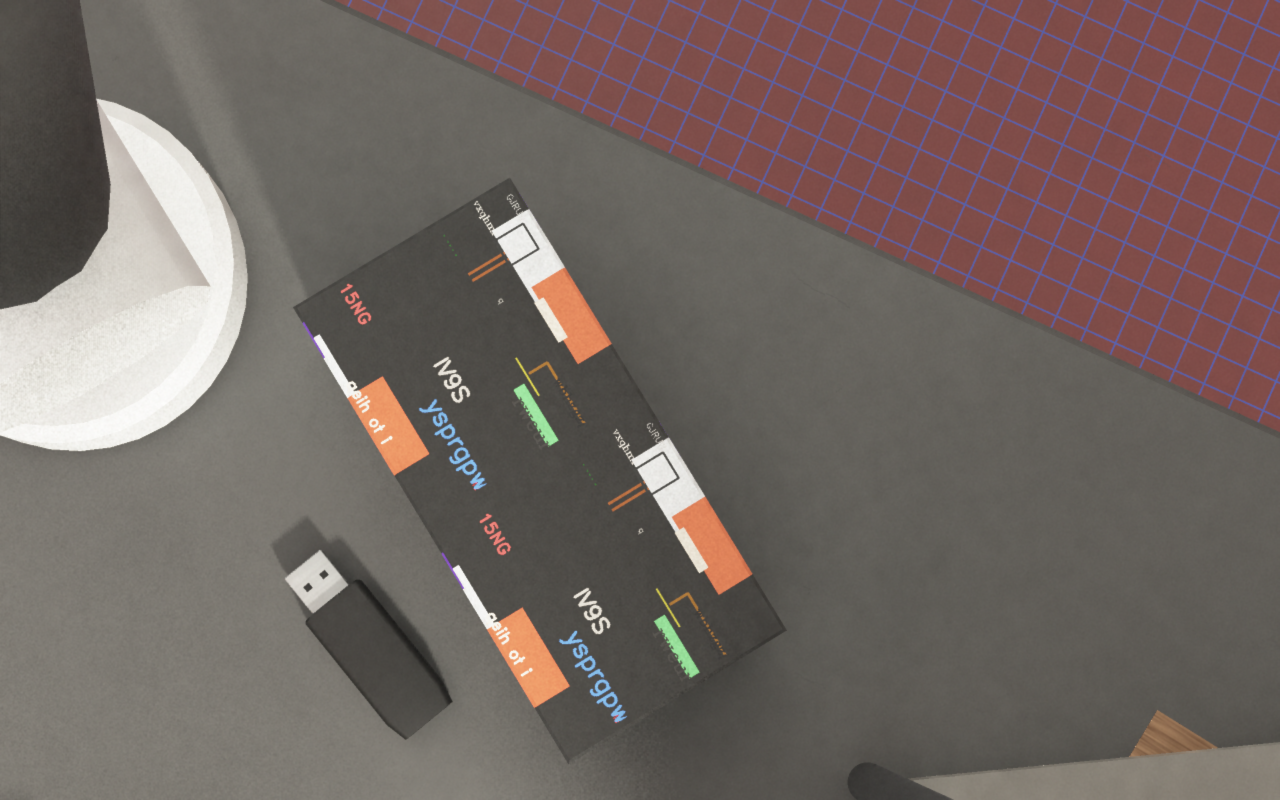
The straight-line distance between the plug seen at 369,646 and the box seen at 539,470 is 93 millimetres.
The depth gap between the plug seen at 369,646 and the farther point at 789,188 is 857 millimetres.
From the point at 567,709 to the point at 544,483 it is 52 millimetres.
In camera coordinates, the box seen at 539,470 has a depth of 622 millimetres.
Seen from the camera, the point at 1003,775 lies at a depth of 687 millimetres.
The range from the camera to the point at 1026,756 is 697 millimetres.
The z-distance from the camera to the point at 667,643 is 619 millimetres.
